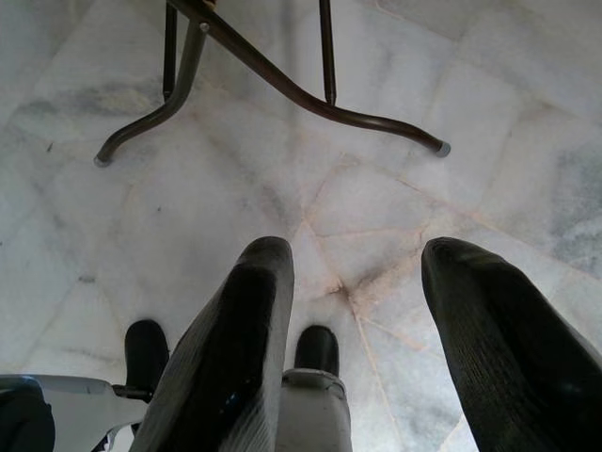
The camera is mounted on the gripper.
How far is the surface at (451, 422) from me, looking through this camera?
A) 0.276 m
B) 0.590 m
B)

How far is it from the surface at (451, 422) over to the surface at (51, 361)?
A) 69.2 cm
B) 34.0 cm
A)

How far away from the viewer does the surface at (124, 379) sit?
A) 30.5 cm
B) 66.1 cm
B)

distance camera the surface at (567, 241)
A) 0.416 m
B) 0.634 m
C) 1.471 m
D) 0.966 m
B)

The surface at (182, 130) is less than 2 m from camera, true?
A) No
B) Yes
B)

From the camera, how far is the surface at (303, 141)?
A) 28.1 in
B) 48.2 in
A)

